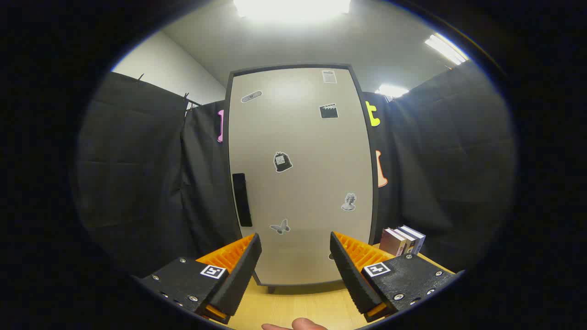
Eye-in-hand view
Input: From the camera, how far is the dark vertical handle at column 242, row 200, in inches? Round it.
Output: 13 in.
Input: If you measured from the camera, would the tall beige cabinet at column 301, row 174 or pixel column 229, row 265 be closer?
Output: That would be pixel column 229, row 265.
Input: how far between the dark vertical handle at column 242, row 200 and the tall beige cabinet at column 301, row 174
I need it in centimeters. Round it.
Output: My estimate is 16 cm.
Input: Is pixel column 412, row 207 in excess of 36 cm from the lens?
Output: yep
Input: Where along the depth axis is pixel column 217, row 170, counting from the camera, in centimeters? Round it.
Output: Looks like 91 cm.
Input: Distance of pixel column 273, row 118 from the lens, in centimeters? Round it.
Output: 34 cm or so.
